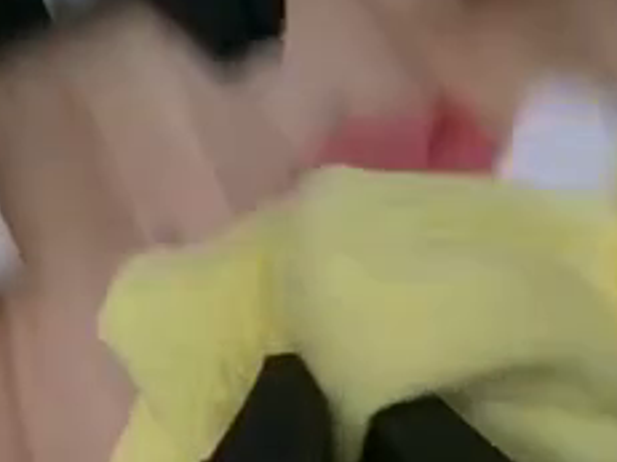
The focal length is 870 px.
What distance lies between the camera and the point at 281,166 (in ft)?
1.57

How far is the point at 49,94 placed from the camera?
0.53m

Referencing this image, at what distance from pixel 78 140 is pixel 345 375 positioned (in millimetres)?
442

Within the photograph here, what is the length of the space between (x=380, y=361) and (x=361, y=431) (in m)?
0.01

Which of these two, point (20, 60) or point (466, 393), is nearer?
point (466, 393)

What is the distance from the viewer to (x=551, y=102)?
469 millimetres

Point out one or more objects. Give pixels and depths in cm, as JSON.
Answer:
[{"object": "white cloth", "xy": [562, 132], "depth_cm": 45.9}]

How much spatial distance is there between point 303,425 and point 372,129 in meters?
0.41

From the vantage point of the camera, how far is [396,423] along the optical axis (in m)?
0.09

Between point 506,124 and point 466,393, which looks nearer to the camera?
point 466,393

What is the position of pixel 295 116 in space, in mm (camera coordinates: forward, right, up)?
(494, -9, 64)

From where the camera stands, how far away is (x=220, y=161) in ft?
1.60

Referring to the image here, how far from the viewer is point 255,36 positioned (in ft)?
0.38

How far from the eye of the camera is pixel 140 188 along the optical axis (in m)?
0.49

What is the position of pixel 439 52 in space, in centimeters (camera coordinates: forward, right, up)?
(49.8, 7.2, 10.0)

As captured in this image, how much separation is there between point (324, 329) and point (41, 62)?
1.594ft

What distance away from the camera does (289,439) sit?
8.0 cm
